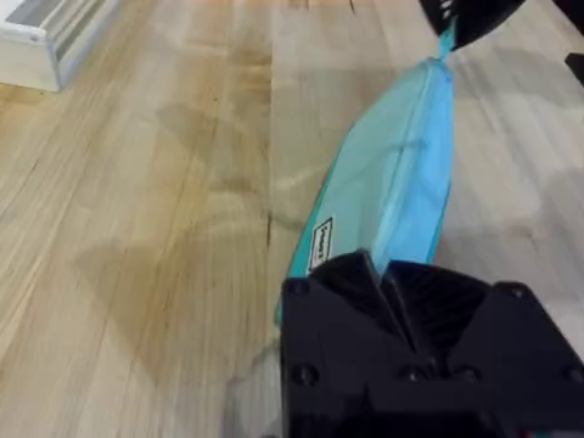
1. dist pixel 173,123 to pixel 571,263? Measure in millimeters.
approx. 335 mm
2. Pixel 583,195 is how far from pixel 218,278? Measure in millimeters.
approx. 337 mm
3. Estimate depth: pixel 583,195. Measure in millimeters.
approx. 408 mm
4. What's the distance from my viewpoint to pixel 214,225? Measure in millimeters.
approx. 310 mm
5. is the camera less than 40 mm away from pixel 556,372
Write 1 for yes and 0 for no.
0
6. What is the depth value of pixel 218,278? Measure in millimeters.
approx. 283 mm
